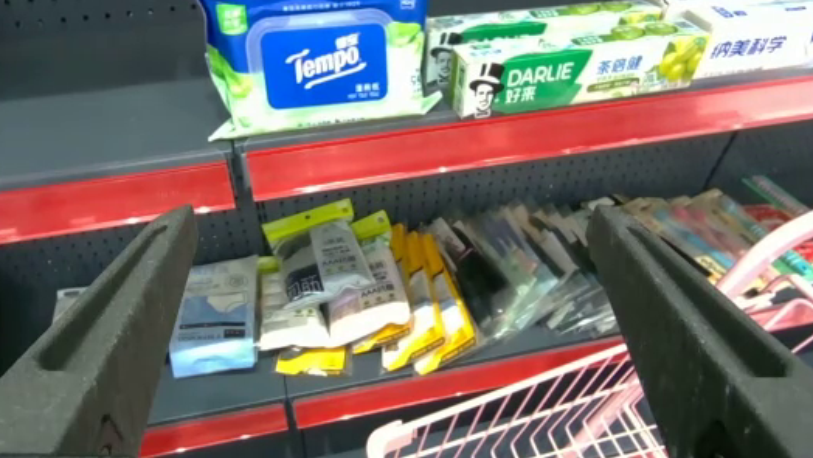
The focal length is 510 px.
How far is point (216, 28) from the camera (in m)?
0.387
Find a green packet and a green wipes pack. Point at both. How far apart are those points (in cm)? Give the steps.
Green packet: pixel (518, 75), depth ~ 41.1 cm
Green wipes pack: pixel (315, 53), depth ~ 38.9 cm
Offset in the image plane ~ 16.2 cm
Depth offset = 41.1 - 38.9 = 2.2 cm
Distance = sqrt(offset in the image plane**2 + depth offset**2) = sqrt(16.2**2 + 2.2**2) = 16.3 cm
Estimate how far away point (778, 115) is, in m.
0.485
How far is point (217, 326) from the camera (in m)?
0.752
